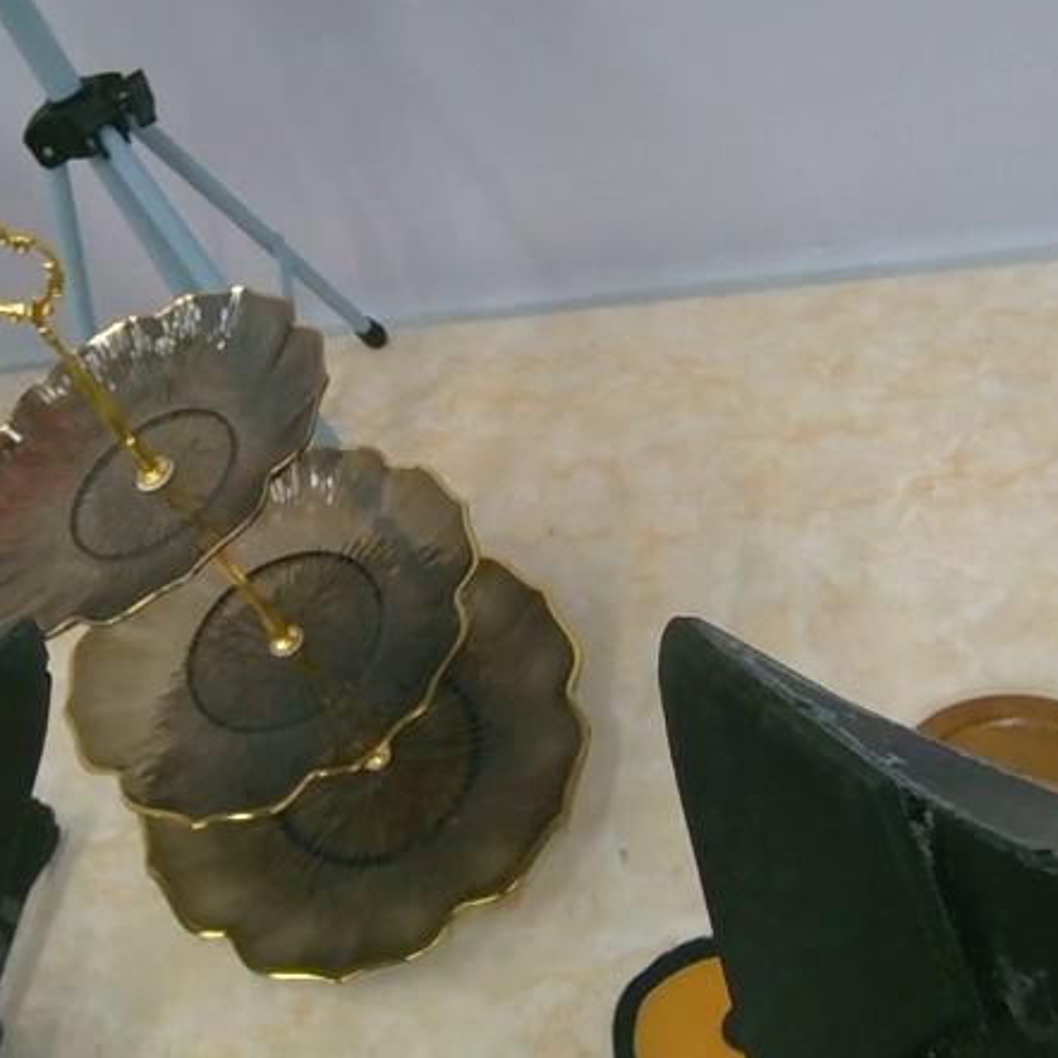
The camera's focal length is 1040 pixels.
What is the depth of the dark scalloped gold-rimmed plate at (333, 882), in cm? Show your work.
Physical size ~ 21.9 cm
Opposite edges: (222, 935), (579, 662)
Size in pixels = sqrt((579 - 222)**2 + (935 - 662)**2) = 449 px
Distance = focal length * physical size / size in pixels = 1040 * 21.9 / 449 = 50.7 cm
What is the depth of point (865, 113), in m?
0.626
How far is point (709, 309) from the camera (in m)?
0.706
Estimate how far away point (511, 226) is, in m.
0.757
